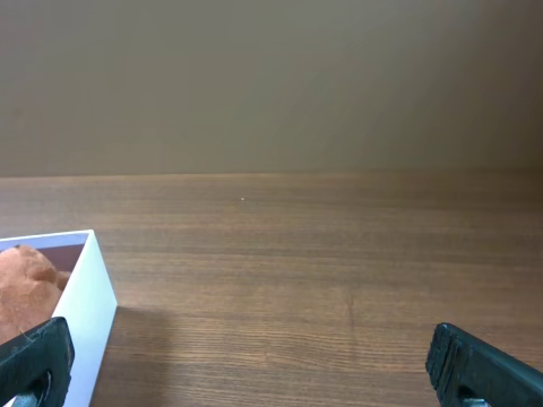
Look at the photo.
straight-line distance the brown plush near (6, 291) to point (393, 274) - 345 millimeters.
measured depth of the brown plush near (6, 291) - 241 millimeters.
closer to viewer point (354, 386) vs point (86, 35) - Point (354, 386).
estimated depth of point (36, 300) - 246 millimeters.
point (77, 363)/point (393, 274) farther from lens - Point (393, 274).
dist point (77, 363) to point (204, 304) - 129 millimeters.
point (204, 304) depth beyond point (89, 353) - 85 millimeters.
